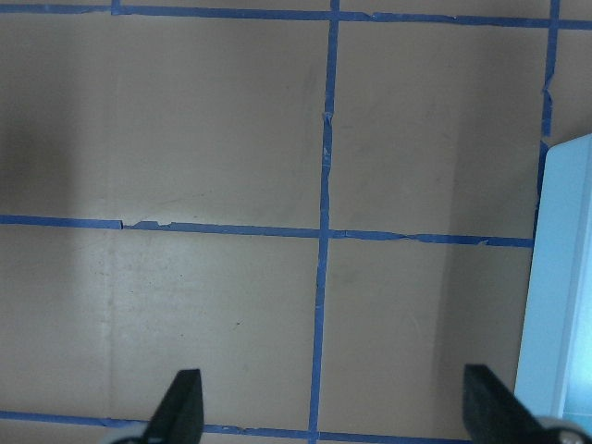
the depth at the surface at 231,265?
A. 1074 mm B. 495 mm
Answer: B
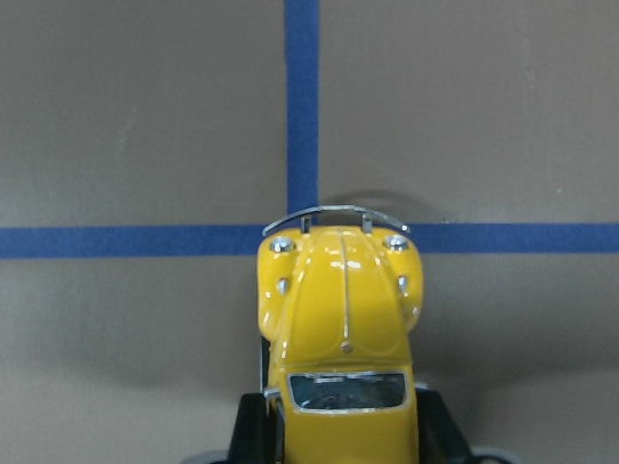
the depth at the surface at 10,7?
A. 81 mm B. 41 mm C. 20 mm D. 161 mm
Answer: D
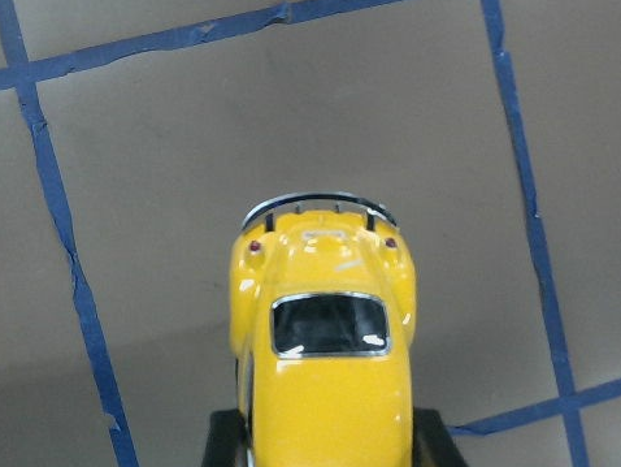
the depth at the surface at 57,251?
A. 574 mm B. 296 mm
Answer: B
